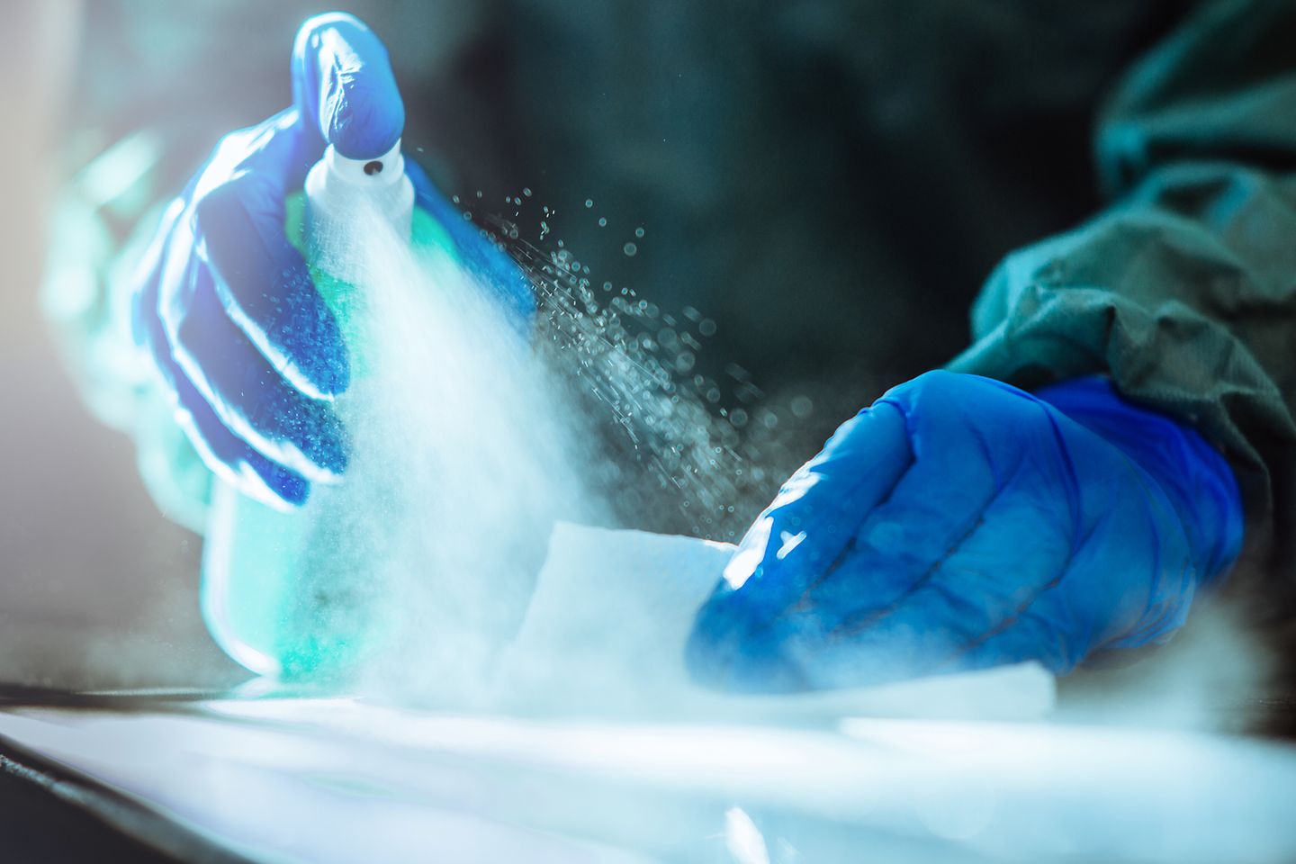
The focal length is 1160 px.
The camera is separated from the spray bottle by 16.0 inches.
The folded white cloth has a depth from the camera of 13.4 inches.
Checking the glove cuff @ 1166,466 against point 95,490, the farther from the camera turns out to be point 95,490.
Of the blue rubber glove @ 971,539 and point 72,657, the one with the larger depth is point 72,657.
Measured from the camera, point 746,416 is 21.4 inches away.
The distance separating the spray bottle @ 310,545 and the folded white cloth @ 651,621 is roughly 5.4 inches.
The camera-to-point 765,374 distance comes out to 21.7 inches.
